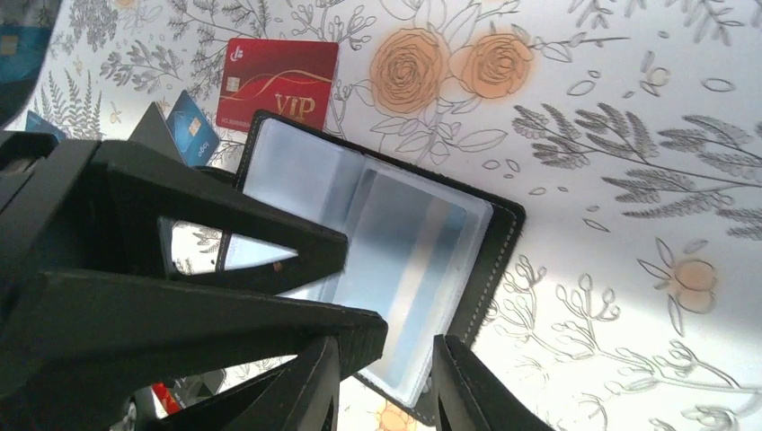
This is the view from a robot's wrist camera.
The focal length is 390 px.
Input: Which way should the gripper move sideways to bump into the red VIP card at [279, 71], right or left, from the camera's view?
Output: Left
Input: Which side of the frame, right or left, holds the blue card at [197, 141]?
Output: Left
